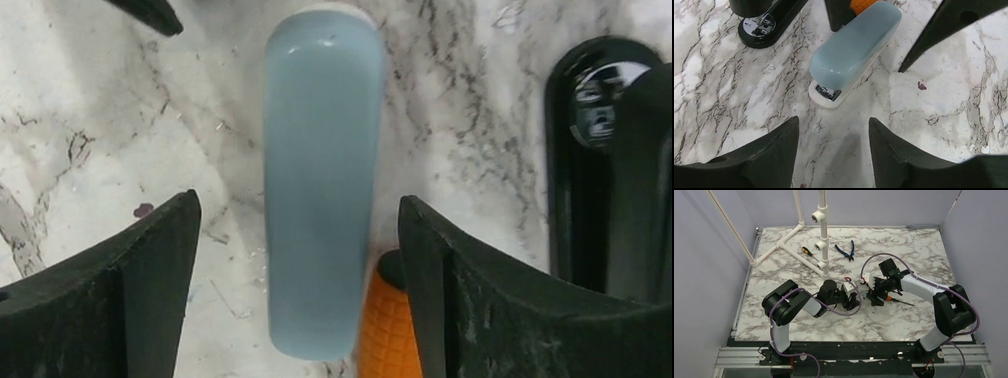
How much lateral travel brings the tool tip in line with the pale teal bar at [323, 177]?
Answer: My estimate is 8 mm to the right.
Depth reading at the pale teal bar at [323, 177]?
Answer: About 121 mm.
